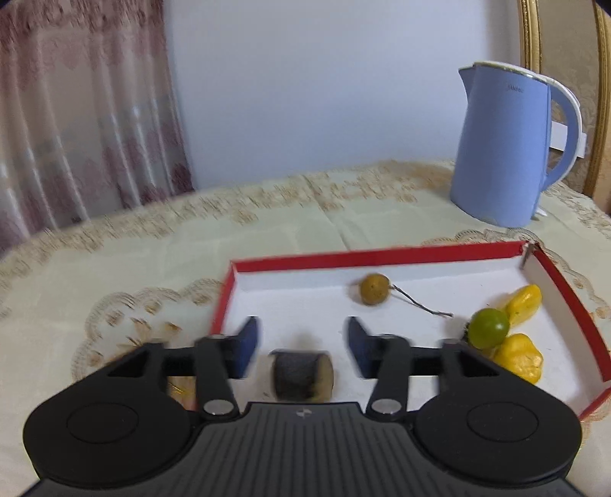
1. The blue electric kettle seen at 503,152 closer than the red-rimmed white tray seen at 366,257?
No.
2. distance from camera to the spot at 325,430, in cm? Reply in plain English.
The z-distance from the camera to the spot at 325,430 is 5.1 centimeters.
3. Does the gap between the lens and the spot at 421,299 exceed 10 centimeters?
Yes.
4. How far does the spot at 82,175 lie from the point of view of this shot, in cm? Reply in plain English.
In camera coordinates, the spot at 82,175 has a depth of 62.7 centimeters.
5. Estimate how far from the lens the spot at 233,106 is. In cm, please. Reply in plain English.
Looking through the camera, the spot at 233,106 is about 95.4 centimeters away.
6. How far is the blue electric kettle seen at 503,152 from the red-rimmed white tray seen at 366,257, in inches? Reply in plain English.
Measured in 3D, the distance from the blue electric kettle seen at 503,152 to the red-rimmed white tray seen at 366,257 is 10.2 inches.
